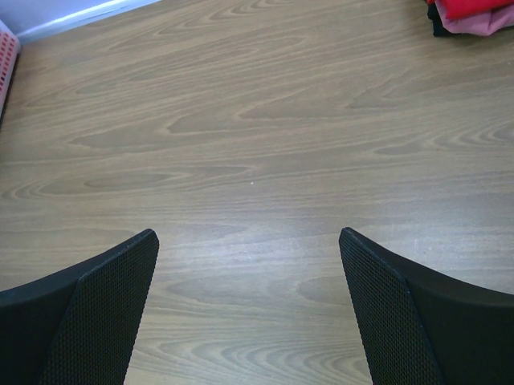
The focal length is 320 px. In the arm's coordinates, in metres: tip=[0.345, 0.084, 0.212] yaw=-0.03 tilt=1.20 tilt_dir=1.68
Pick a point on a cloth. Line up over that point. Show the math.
Cloth: pixel (483, 24)
Going straight down, the gripper lands at: (318, 266)
Error right in the picture ≈ 0.175 m
Error up in the picture ≈ 0.208 m
Picture right, in the arm's axes = (cos(yaw), sin(yaw)) = (cos(-0.03), sin(-0.03)) = (1.000, -0.030)
Picture up, in the arm's axes = (-sin(yaw), cos(yaw)) = (0.030, 1.000)
Move = error right × picture right + error up × picture up = 0.175 × (1.000, -0.030) + 0.208 × (0.030, 1.000) = (0.181, 0.203) m
Goal = tip + move = (0.345, 0.084) + (0.181, 0.203) = (0.526, 0.287) m
Distance to move = √(0.181² + 0.203²) = 0.272 m
Lined up to begin with (within 0.02 m)? 0.272 ≥ 0.02, so no
